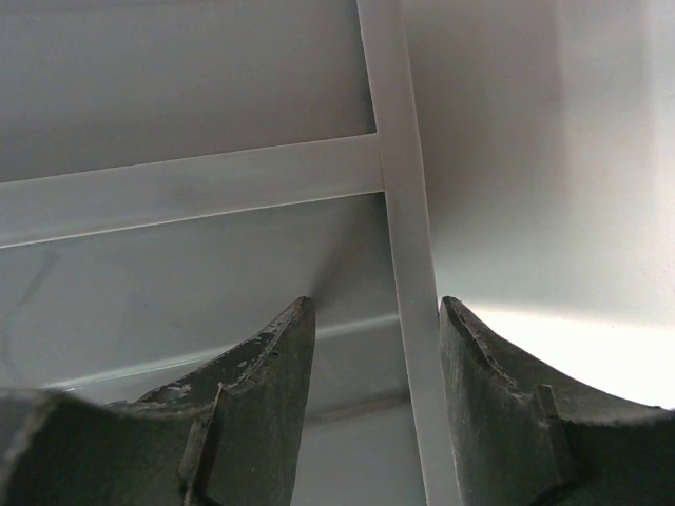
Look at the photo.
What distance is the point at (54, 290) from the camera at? 14.8 centimetres
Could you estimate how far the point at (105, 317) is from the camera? 15.1 centimetres
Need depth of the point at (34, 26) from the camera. 13.9 centimetres
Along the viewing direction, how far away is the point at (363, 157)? 14.8 centimetres
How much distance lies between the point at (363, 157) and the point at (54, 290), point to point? 10.5 centimetres
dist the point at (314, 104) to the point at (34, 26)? 8.2 centimetres
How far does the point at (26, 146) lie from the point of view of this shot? 14.2 centimetres
